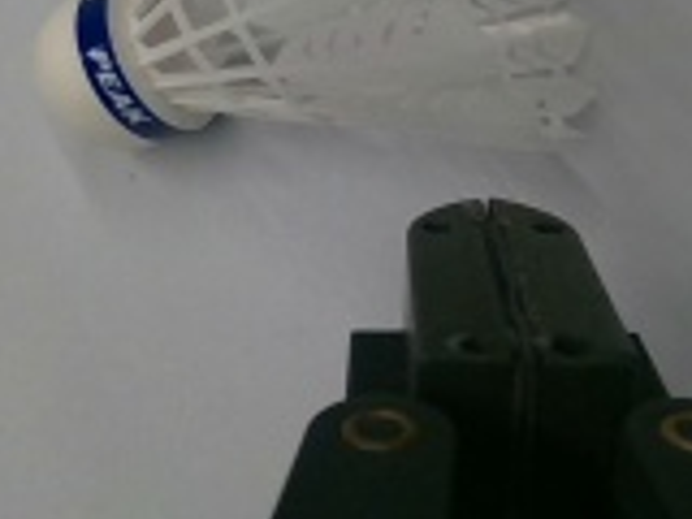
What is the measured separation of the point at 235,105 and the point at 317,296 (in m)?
0.030

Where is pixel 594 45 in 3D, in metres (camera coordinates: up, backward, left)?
(0.033, -0.140, -0.038)

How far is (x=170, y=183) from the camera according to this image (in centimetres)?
15.2

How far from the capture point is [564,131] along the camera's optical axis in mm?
134

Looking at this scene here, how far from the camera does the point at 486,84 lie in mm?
111

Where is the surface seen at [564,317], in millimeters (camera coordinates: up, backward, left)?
(-5, -83, -19)

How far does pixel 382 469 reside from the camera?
69 mm

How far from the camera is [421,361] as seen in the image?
0.260 ft

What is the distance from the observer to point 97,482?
0.453 feet

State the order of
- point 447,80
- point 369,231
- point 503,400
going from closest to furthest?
point 503,400, point 447,80, point 369,231

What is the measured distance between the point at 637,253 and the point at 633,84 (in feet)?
0.086

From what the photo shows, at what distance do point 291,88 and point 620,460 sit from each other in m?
0.061

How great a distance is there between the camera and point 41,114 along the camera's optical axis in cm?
16.3

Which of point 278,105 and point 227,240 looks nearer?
point 278,105

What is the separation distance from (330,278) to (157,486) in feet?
0.125

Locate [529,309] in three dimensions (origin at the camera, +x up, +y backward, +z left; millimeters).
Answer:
(-4, -85, -17)

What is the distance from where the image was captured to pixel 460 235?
10.1cm

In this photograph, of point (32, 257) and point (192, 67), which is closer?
point (192, 67)

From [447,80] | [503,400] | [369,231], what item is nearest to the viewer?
[503,400]

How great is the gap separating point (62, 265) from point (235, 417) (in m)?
0.040

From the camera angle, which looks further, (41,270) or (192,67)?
(41,270)

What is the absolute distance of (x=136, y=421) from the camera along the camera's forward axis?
5.48 inches

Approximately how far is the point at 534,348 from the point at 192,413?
2.78 inches
